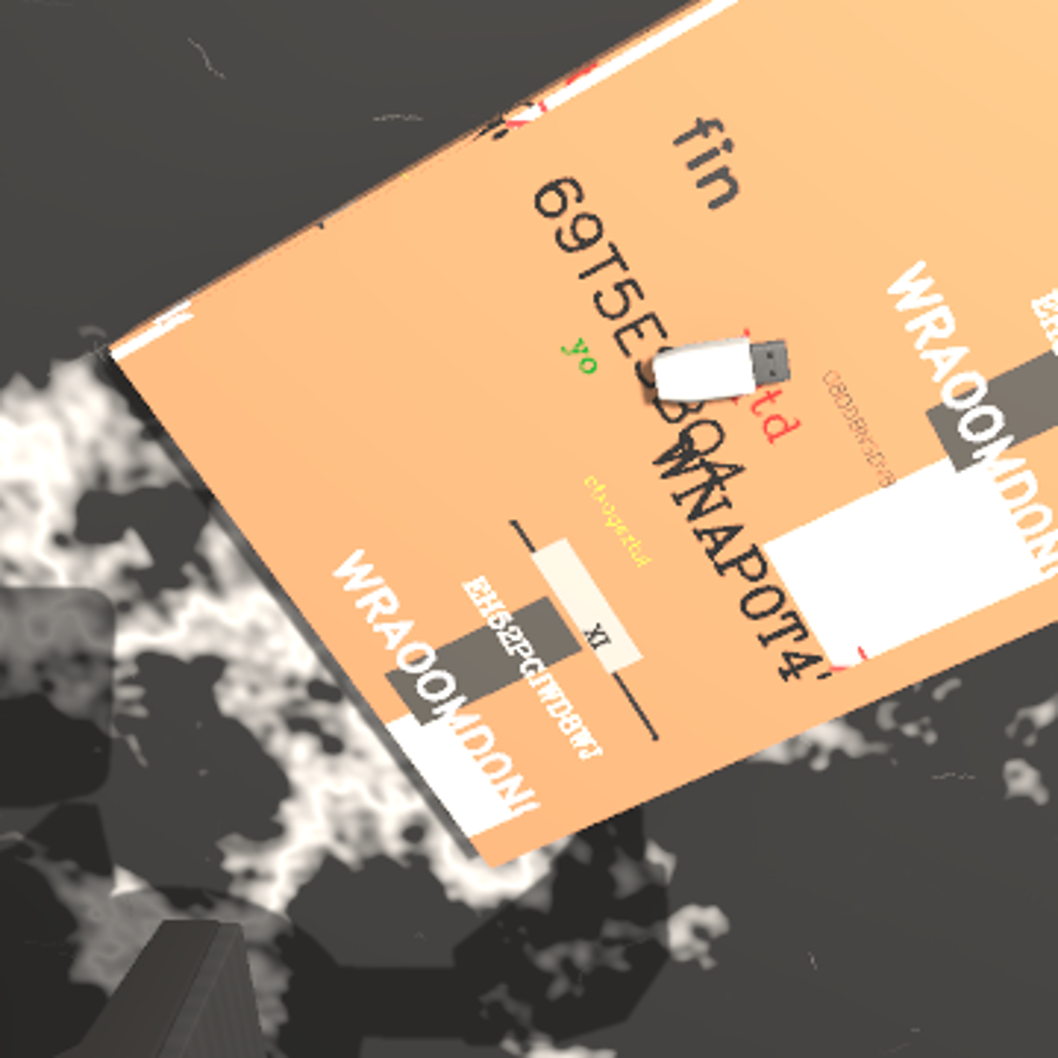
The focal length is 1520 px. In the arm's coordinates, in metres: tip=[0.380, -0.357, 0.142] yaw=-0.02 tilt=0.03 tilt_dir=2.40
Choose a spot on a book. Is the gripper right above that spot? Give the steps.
Book: at (809, 530)
Where the gripper would land: (776, 457)
Offset right in the image ≈ 0.006 m
Offset up in the image ≈ -0.016 m
Image right, in the arm's axes = (cos(yaw), sin(yaw)) = (cos(-0.02), sin(-0.02)) = (1.000, -0.020)
Image up, in the arm's axes = (-sin(yaw), cos(yaw)) = (0.020, 1.000)
Move = offset right × image right + offset up × image up = 0.006 × (1.000, -0.020) + (-0.016) × (0.020, 1.000) = (0.006, -0.016) m
Target = tip + move = (0.380, -0.357) + (0.006, -0.016) = (0.386, -0.373) m
Length of the move = √(0.006² + (-0.016)²) = 0.017 m
Lined up (within 0.02 m)? 0.017 < 0.02, so yes
